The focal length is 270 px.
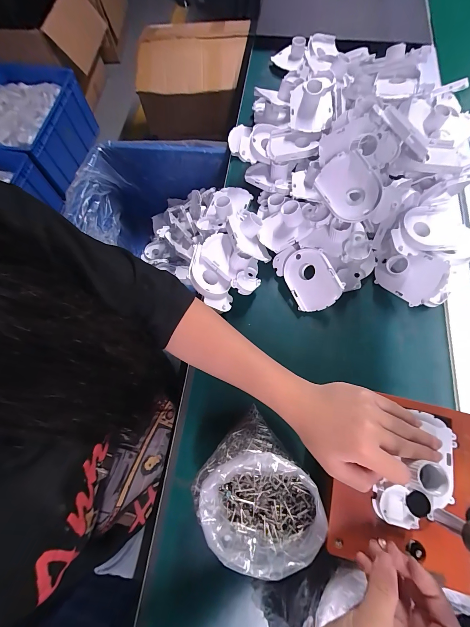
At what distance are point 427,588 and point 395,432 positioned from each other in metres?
0.107

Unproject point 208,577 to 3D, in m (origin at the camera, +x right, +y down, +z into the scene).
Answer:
(-0.029, 0.290, 0.302)

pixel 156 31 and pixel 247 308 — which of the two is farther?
pixel 156 31

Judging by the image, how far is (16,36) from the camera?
107.0 cm

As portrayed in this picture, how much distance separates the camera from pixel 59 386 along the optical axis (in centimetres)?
20.5

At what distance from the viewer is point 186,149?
28.03 inches

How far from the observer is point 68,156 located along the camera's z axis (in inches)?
48.77

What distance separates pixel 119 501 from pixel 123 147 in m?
0.773

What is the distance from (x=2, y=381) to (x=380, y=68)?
62.6cm

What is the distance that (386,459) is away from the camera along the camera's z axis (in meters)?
0.232

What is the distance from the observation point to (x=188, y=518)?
31.5 cm

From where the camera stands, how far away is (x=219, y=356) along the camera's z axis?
0.329m

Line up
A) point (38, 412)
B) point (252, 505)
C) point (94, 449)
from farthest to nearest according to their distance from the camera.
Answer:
1. point (252, 505)
2. point (94, 449)
3. point (38, 412)

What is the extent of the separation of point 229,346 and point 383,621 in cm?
24.5

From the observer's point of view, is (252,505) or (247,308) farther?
(247,308)

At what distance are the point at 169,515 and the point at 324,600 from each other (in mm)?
173

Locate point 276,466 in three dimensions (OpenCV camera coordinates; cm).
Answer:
(4.1, 14.8, 26.5)

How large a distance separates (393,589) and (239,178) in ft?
1.795

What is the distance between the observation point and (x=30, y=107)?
1136 mm

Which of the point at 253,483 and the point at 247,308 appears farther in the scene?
the point at 247,308

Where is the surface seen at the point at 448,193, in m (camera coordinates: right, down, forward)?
(0.325, -0.184, 0.418)

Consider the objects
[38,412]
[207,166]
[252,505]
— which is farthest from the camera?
[207,166]

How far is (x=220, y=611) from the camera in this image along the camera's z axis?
11.55 inches
